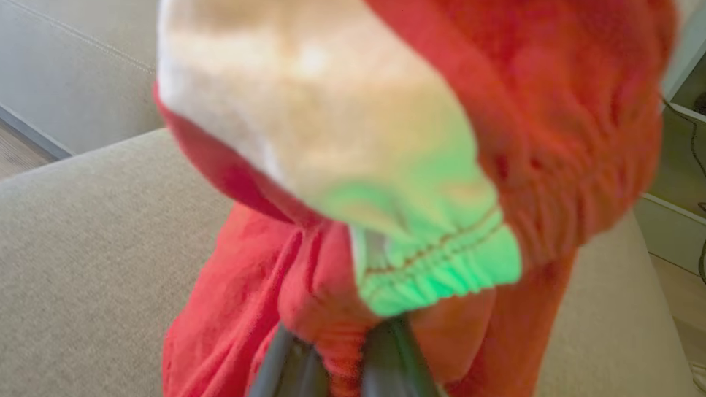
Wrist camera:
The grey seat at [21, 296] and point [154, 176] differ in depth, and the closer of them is the grey seat at [21, 296].
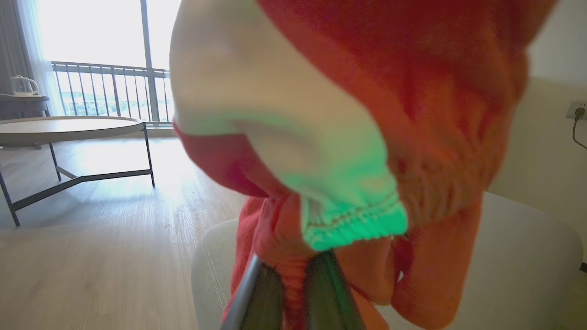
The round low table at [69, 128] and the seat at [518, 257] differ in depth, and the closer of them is the seat.
